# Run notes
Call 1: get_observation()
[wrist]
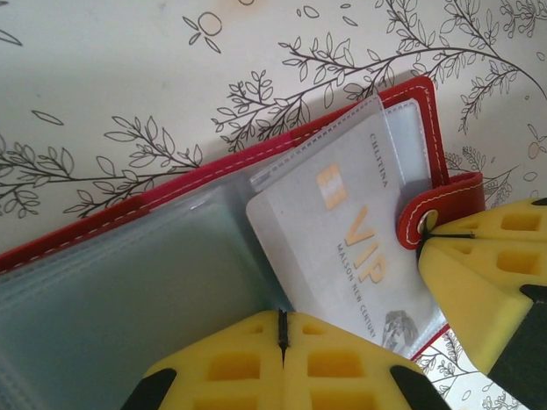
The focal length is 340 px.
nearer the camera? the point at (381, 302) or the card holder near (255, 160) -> The card holder near (255, 160)
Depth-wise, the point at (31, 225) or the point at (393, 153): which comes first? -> The point at (31, 225)
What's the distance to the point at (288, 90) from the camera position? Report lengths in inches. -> 3.8 in
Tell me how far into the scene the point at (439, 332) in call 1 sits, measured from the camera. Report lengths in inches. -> 5.6 in
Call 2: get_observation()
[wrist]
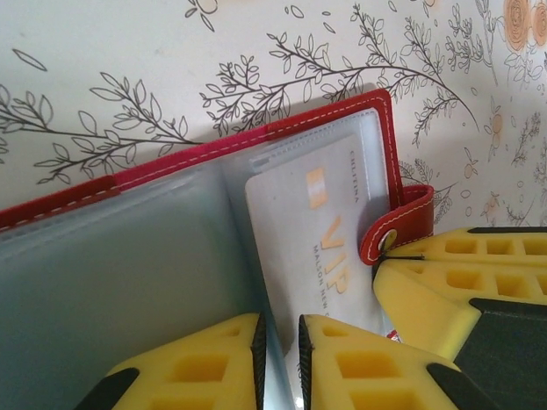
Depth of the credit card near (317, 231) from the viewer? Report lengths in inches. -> 4.1 in
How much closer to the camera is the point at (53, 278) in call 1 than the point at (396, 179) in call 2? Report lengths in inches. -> 2.4 in
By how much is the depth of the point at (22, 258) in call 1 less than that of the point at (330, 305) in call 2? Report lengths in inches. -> 1.5 in
